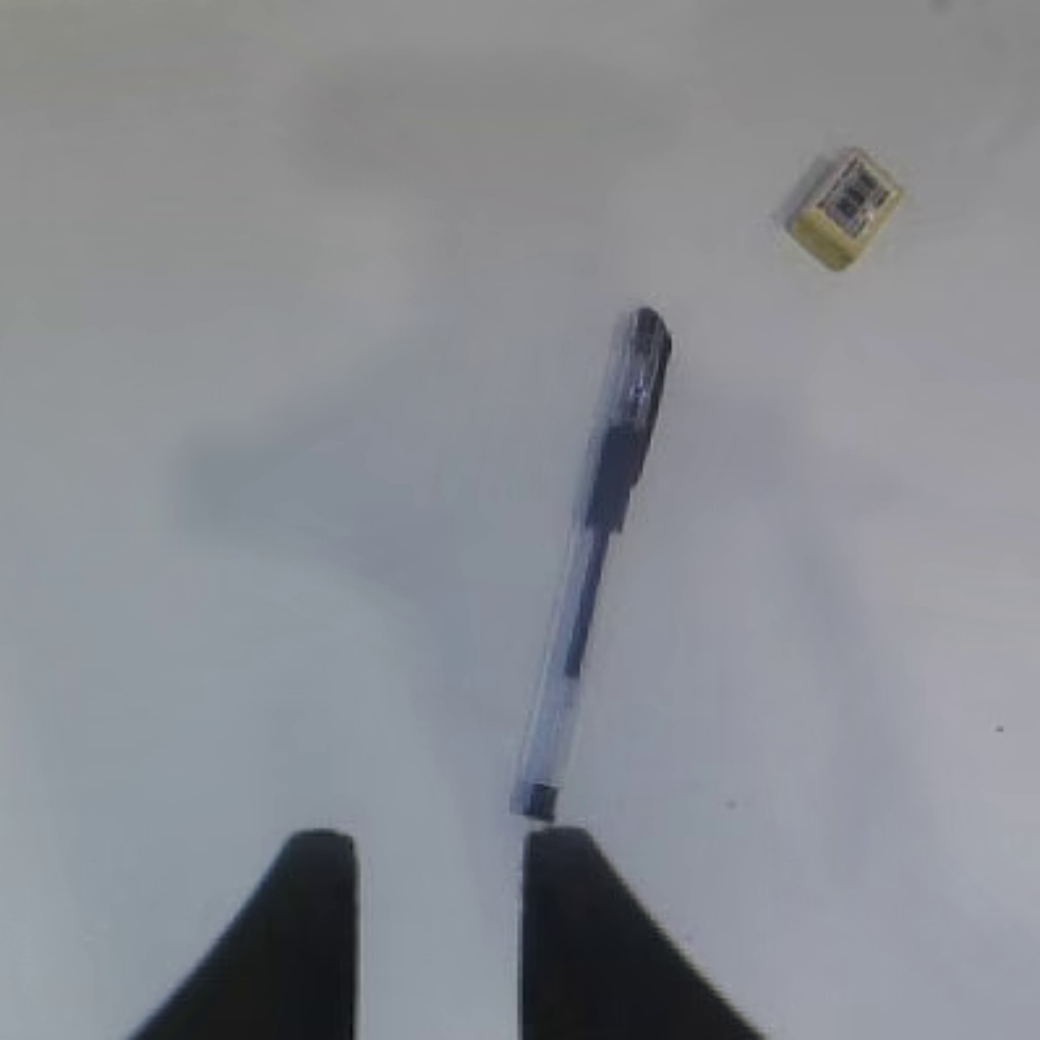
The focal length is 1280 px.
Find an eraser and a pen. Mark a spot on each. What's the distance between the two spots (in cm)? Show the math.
Eraser: pixel (850, 202), depth ≈ 39.1 cm
Pen: pixel (594, 589), depth ≈ 35.2 cm
Offset in the image plane ≈ 14.3 cm
Depth offset = 39.1 - 35.2 = 3.9 cm
Straight-line distance = sqrt(offset in the image plane^2 + depth offset^2) = sqrt(14.3^2 + 3.9^2) = 14.8 cm
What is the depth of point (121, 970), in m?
0.301
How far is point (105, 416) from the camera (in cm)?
32.7
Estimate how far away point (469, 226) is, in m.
0.367
